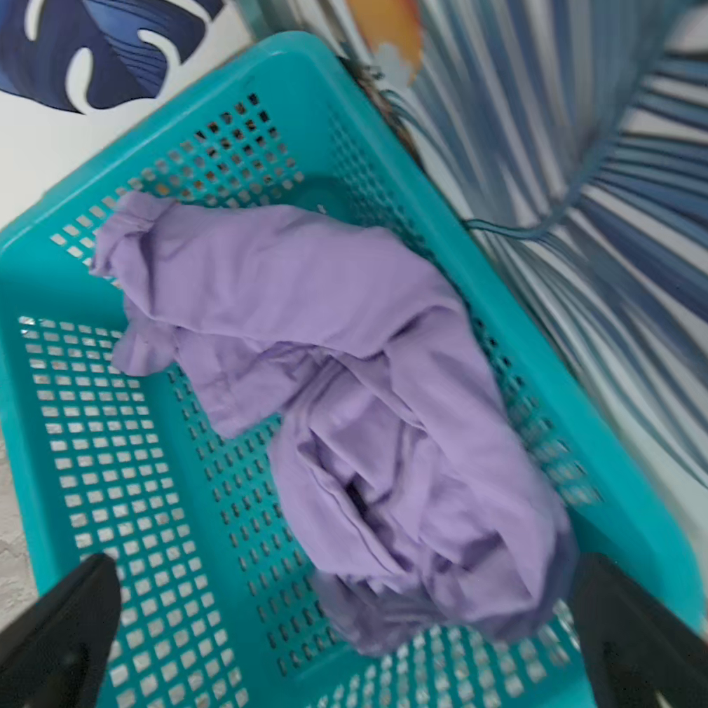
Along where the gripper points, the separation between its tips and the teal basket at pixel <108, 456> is 159 mm.
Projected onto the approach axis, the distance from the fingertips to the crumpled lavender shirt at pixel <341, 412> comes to 142 mm.
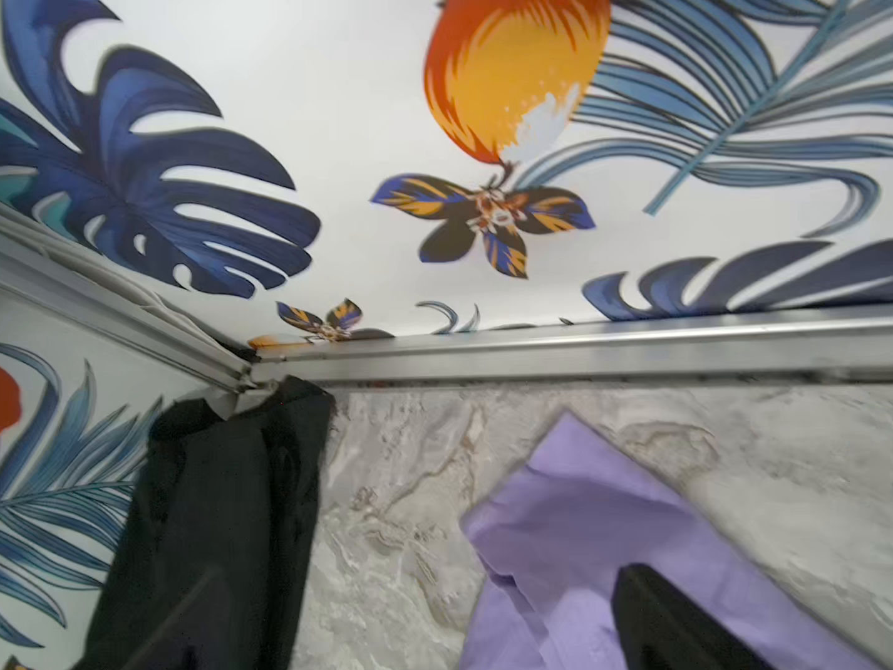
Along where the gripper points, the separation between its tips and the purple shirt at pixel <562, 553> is 124 mm.
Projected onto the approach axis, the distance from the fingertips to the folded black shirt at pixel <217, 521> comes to 190 mm.
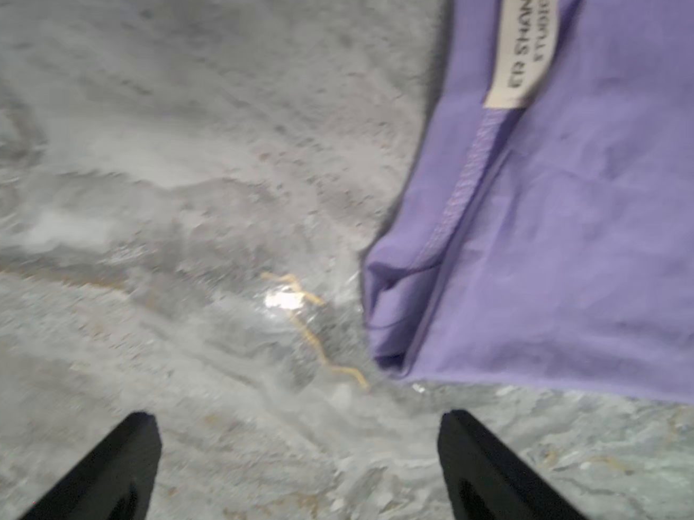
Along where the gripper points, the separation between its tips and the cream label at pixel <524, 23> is 57 mm.
